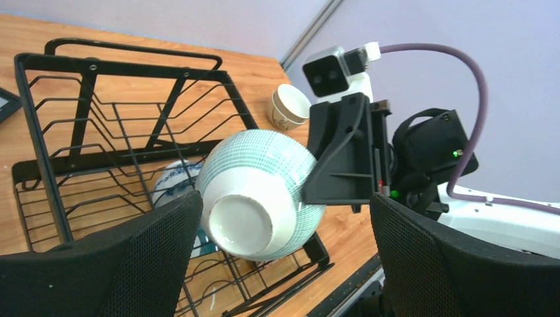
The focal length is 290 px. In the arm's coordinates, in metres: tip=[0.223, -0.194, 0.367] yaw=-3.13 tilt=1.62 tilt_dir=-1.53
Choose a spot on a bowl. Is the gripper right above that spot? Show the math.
Bowl: pixel (259, 222)
Spot straight below the gripper: (222, 249)
Offset right in the image ≈ 0.012 m
Offset up in the image ≈ 0.012 m
Image right, in the arm's axes = (cos(yaw), sin(yaw)) = (cos(-3.13), sin(-3.13)) = (-1.000, -0.012)
Image up, in the arm's axes = (-sin(yaw), cos(yaw)) = (0.012, -1.000)
Move = offset right × image right + offset up × image up = 0.012 × (-1.000, -0.012) + 0.012 × (0.012, -1.000) = (-0.012, -0.012) m
Goal = tip + move = (0.223, -0.194) + (-0.012, -0.012) = (0.211, -0.206) m
Length of the move = √((-0.012)² + (-0.012)²) = 0.017 m
Lined up (within 0.02 m)? 0.017 < 0.02, so yes
